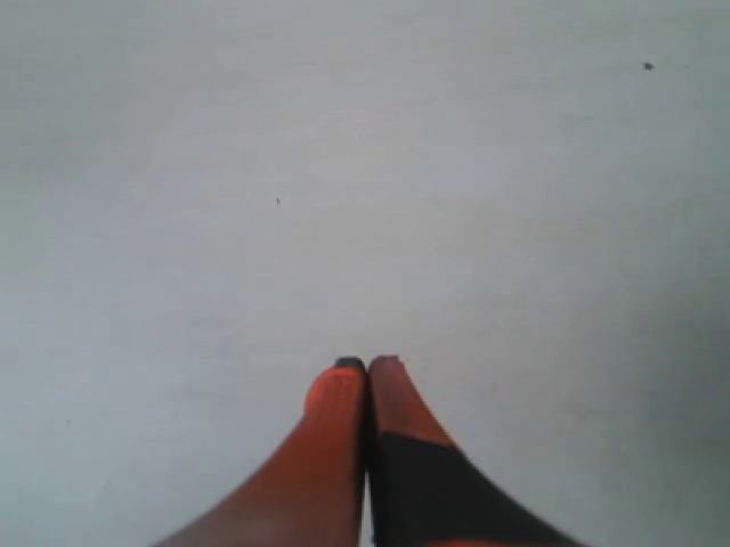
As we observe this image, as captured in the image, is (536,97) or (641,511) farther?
(536,97)

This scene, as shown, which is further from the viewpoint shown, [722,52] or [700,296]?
[722,52]

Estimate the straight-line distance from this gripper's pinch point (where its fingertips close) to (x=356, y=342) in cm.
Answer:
17.4

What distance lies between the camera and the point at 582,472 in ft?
0.92

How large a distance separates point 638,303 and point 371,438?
0.24m

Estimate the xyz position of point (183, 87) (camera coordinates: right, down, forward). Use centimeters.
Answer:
(-10.3, -9.2, 32.3)

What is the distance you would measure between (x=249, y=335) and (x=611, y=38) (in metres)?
0.27

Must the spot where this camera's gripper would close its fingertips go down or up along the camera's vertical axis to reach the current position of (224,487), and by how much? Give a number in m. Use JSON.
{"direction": "down", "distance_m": 0.085}

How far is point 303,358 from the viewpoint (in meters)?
0.29

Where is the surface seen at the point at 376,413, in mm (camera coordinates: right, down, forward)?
(2, 27, 93)

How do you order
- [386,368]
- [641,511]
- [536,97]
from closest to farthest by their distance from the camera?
[386,368], [641,511], [536,97]

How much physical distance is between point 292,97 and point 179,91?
0.06m

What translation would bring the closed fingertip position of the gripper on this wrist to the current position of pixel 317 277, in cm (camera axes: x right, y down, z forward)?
(-2.6, -1.6, 18.0)

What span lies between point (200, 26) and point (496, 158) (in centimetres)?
18.8

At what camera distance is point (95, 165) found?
312 mm

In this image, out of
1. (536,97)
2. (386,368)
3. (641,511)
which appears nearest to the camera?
(386,368)

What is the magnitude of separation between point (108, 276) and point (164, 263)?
0.03 metres

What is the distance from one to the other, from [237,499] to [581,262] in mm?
270

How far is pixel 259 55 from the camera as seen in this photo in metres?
0.33

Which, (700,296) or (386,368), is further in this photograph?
(700,296)

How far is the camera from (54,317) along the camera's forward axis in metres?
0.29

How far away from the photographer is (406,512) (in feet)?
0.21

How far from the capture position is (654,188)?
1.024ft

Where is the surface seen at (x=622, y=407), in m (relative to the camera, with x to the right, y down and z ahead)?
(0.131, 0.081, 0.287)

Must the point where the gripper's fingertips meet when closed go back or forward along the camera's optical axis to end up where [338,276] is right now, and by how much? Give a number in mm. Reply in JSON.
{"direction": "forward", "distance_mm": 181}

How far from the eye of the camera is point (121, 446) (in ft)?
0.92

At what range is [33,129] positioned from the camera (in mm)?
316
